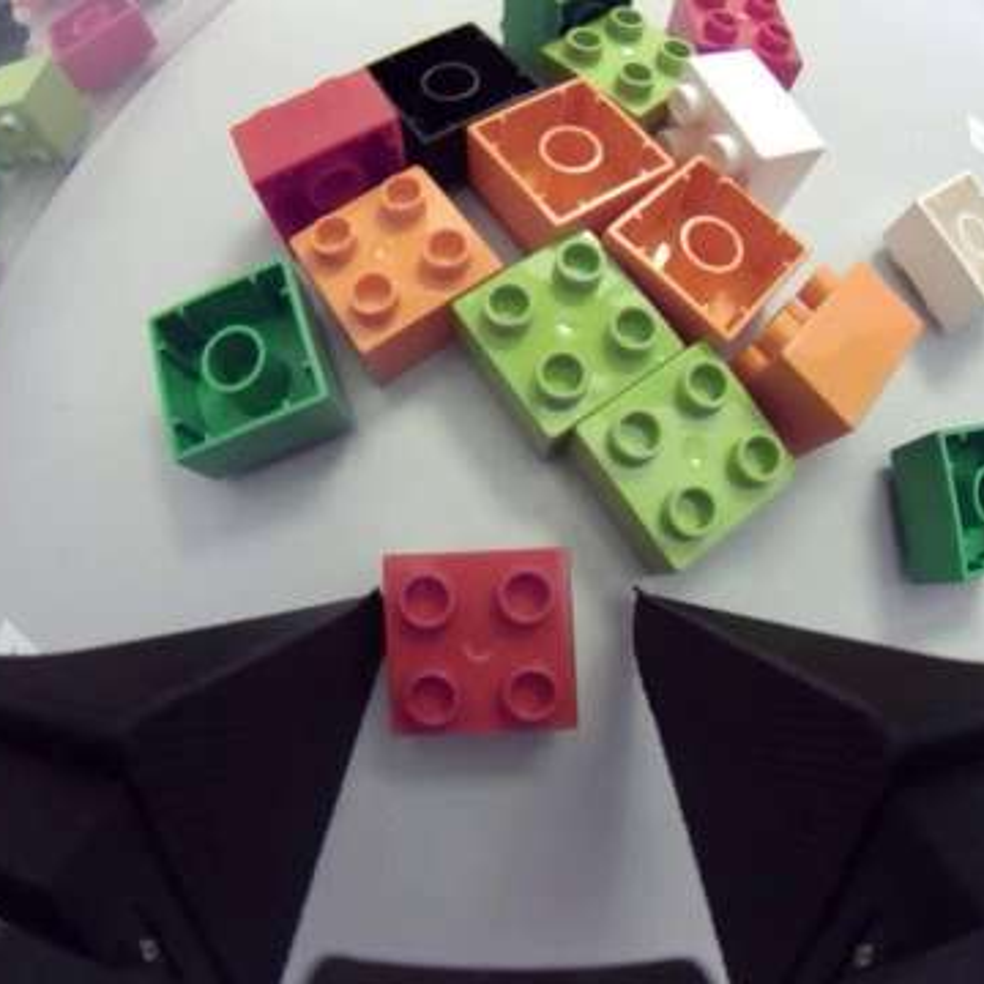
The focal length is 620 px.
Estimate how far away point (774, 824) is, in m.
0.06
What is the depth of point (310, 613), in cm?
8.5
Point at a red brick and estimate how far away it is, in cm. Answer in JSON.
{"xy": [476, 681], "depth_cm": 9.7}
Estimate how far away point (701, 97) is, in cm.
11.5
